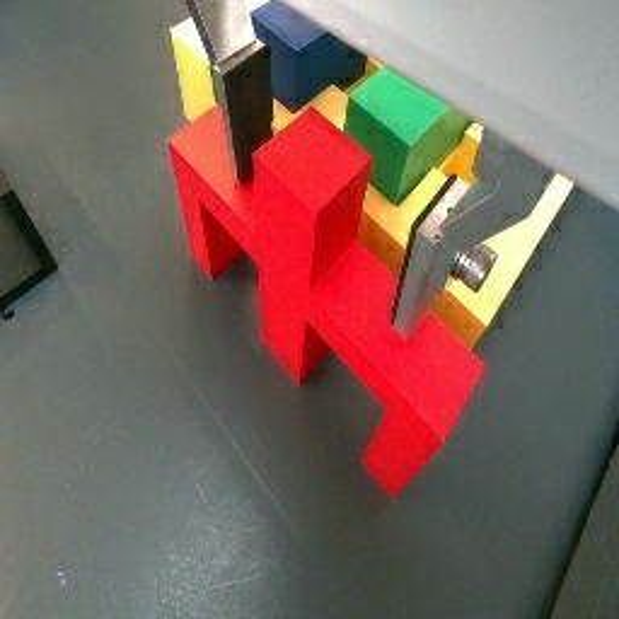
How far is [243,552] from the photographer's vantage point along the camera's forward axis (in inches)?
6.65

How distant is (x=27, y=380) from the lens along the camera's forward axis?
0.642 feet

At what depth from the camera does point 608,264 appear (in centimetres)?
25.1

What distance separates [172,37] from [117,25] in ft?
0.45

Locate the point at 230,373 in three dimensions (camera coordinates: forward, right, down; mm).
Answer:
(204, -39, 26)

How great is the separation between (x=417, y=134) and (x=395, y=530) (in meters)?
0.14

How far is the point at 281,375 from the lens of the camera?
0.20 m

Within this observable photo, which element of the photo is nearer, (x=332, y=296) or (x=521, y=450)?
(x=332, y=296)

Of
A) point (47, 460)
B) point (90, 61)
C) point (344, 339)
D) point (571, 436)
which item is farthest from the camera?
point (90, 61)

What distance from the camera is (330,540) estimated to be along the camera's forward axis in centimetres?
17.3

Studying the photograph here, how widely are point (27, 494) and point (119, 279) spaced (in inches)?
3.73

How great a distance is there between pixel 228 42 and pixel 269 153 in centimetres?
4.5

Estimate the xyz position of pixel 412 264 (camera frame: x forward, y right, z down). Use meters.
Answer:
(0.120, 0.035, -0.011)

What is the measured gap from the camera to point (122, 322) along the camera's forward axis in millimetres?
213

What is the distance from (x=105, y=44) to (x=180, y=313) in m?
0.22

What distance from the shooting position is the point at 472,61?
0.06m

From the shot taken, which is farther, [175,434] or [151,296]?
[151,296]

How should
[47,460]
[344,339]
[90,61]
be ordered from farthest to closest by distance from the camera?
[90,61] > [47,460] > [344,339]

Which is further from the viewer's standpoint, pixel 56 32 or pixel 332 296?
pixel 56 32

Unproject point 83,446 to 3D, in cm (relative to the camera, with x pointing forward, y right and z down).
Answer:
(18.4, -10.8, 5.0)

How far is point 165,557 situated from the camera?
0.17 metres

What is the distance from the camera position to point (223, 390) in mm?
200
